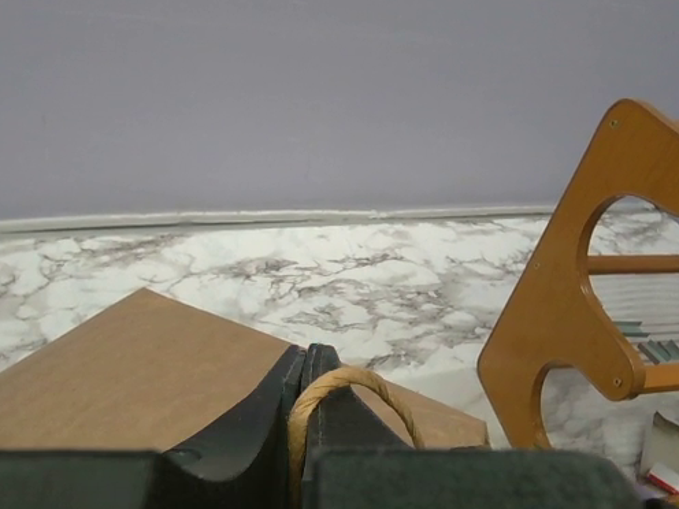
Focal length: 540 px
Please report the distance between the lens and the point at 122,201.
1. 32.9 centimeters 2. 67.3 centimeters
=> 2.
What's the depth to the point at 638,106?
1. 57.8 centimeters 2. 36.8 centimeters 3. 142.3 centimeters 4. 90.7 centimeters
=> 2.
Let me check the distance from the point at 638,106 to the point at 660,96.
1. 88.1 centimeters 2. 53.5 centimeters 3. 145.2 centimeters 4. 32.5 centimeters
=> 2.
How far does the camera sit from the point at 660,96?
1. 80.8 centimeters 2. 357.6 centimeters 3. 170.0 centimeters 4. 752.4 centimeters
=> 1.
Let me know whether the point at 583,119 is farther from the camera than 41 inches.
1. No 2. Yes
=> 1.
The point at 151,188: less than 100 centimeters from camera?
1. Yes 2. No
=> 1.
